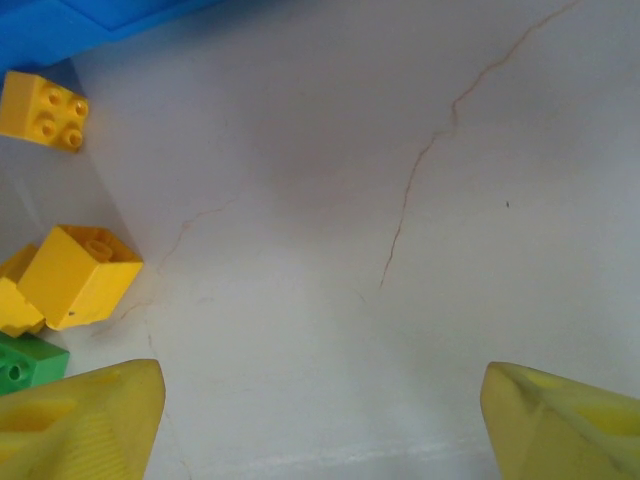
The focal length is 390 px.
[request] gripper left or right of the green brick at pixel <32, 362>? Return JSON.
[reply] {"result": "right"}
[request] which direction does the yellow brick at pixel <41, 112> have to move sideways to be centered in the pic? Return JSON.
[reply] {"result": "right"}
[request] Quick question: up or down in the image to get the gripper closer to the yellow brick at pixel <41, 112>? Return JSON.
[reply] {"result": "up"}
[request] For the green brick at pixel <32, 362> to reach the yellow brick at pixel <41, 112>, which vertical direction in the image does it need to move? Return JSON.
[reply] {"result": "up"}
